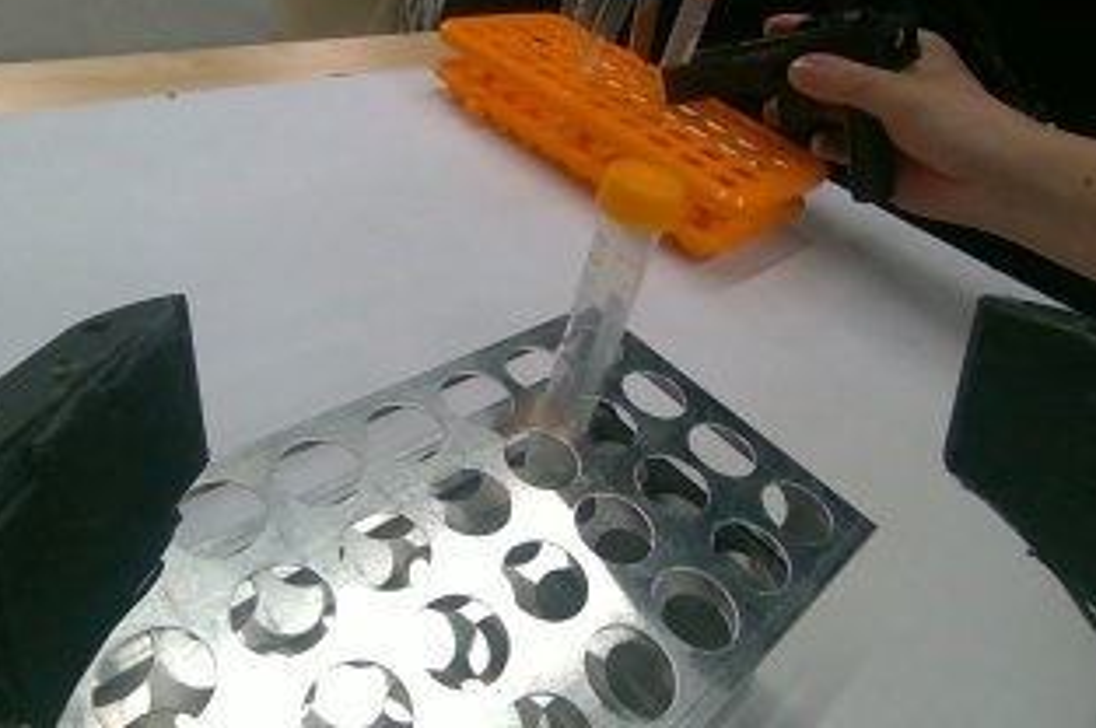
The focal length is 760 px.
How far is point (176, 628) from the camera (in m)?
0.131
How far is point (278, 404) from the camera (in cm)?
27.4
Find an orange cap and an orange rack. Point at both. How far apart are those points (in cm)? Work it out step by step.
Orange cap: pixel (639, 194), depth ≈ 18.8 cm
Orange rack: pixel (579, 110), depth ≈ 44.2 cm
Offset in the image plane ≈ 8.8 cm
Depth offset = 44.2 − 18.8 = 25.4 cm
Straight-line distance = √(offset in the image plane² + depth offset²) = √(8.8² + 25.4²) = 26.9 cm
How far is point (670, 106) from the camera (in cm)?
47.7
